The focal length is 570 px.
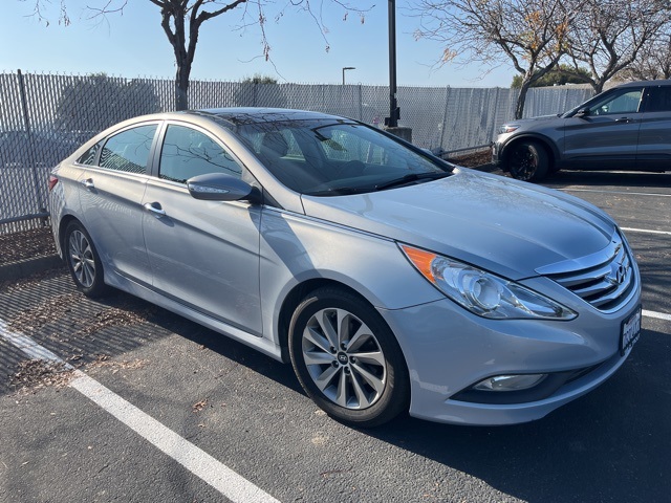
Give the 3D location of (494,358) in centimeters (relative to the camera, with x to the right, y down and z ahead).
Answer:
(69, 46, 247)

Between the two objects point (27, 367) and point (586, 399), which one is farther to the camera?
point (27, 367)

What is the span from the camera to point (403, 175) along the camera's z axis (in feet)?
12.4

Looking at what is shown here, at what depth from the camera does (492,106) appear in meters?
15.7

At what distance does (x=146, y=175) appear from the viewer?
4.09 m

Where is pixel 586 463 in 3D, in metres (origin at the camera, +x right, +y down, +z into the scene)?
(1.17, 0.99, 2.68)

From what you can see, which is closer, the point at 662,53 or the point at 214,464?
the point at 214,464

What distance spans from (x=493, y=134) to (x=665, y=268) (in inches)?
447

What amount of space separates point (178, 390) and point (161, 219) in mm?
1129

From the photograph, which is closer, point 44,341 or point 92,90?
point 44,341

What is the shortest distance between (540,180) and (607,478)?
929 cm

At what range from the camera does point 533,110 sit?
17.6 meters

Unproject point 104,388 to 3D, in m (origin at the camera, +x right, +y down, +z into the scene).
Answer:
(-1.43, 0.85, 3.56)

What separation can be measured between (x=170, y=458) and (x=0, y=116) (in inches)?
207

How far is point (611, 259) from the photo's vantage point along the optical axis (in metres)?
3.01

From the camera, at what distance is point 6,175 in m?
6.50

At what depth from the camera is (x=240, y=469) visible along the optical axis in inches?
107

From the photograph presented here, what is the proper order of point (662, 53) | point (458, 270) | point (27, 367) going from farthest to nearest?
point (662, 53) → point (27, 367) → point (458, 270)

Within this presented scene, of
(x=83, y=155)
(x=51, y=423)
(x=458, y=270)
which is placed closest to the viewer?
(x=458, y=270)

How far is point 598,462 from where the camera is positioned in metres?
2.68

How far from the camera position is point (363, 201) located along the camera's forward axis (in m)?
3.14

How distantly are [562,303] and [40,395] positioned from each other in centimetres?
303

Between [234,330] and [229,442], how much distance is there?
0.76 metres
